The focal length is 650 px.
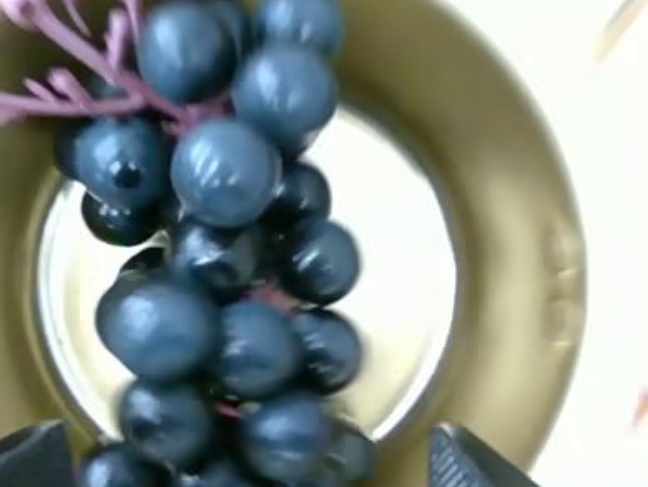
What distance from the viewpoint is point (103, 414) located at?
0.619ft

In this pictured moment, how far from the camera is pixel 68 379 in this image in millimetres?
188

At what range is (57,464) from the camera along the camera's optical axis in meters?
0.106

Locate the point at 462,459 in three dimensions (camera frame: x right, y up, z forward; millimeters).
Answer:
(21, -33, 97)

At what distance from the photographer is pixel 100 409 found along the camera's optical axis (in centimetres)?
18.9

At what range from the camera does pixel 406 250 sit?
0.201 metres

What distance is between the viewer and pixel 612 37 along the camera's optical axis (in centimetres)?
21.6

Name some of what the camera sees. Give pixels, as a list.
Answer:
- pot (520,283)
- grapes (211,318)

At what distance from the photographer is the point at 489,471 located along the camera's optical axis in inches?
3.58

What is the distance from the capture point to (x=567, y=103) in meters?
0.214

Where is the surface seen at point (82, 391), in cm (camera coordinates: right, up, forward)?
(-7.2, -4.4, 18.8)
